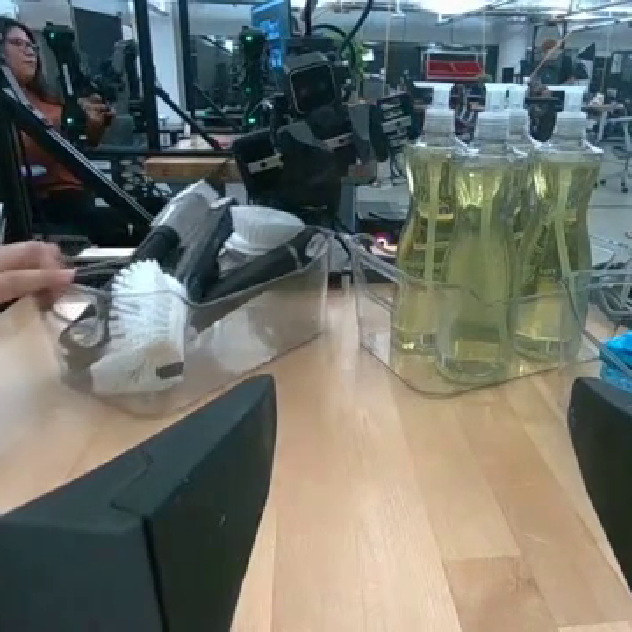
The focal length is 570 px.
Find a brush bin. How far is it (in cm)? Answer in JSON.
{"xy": [186, 299], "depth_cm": 46.7}
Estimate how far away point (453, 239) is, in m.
0.48
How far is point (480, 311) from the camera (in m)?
0.49
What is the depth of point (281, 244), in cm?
53.6
